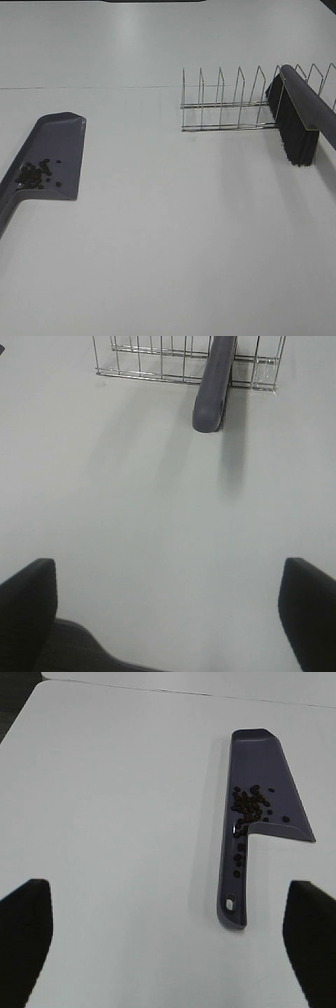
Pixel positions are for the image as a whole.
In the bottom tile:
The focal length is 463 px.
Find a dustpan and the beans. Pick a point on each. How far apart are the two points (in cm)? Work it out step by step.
Dustpan: pixel (263, 763), depth ~ 49.2 cm
Beans: pixel (249, 801), depth ~ 44.9 cm
Gap in the image plane ~ 4.8 cm
Depth gap = 49.2 - 44.9 = 4.3 cm
Distance = sqrt(gap in the image plane**2 + depth gap**2) = sqrt(4.8**2 + 4.3**2) = 6.4 cm
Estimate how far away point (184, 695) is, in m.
0.577
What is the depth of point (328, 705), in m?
0.595
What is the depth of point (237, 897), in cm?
37.1
